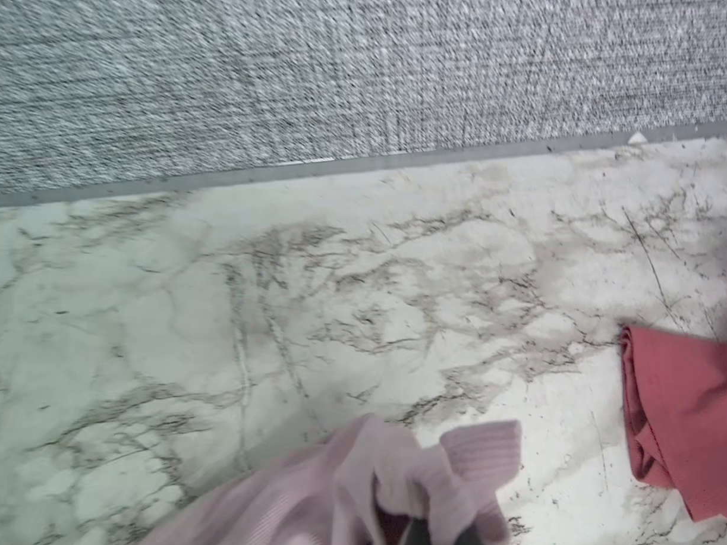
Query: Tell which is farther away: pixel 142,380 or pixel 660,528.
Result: Pixel 142,380
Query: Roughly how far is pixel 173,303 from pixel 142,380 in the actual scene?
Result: 0.062 metres
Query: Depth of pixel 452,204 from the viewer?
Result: 0.385 metres
